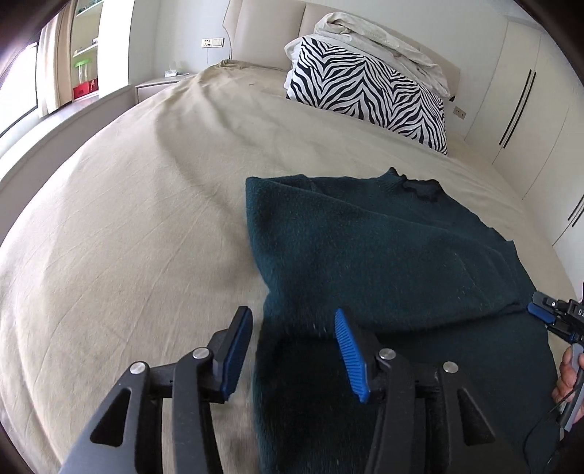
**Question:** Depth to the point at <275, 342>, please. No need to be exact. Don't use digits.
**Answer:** twelve centimetres

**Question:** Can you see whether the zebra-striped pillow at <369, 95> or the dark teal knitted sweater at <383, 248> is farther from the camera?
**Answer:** the zebra-striped pillow

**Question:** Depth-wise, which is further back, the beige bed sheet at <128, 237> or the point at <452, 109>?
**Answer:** the point at <452, 109>

